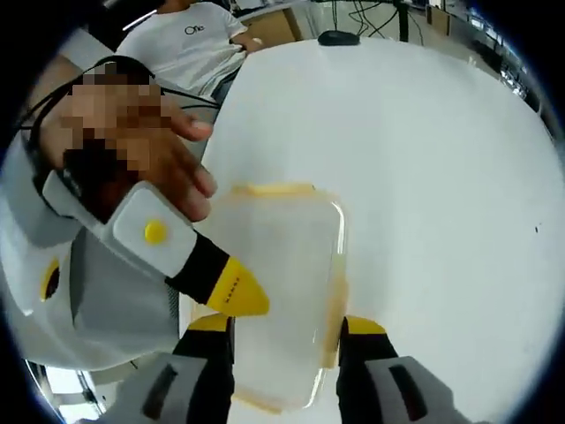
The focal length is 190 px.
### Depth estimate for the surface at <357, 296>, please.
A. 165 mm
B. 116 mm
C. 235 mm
A. 165 mm

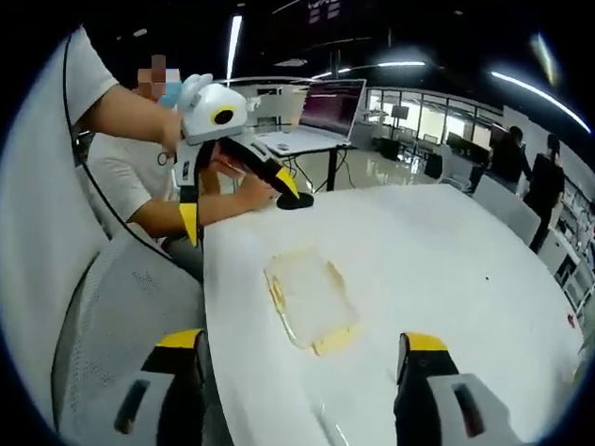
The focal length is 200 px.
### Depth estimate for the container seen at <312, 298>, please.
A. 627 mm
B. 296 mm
B. 296 mm

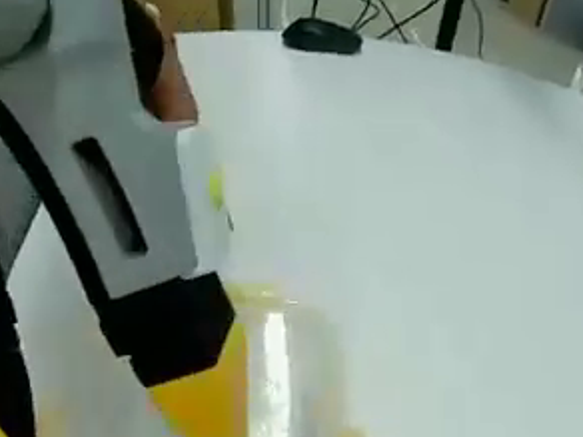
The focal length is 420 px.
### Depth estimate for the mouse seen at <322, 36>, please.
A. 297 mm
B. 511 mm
B. 511 mm

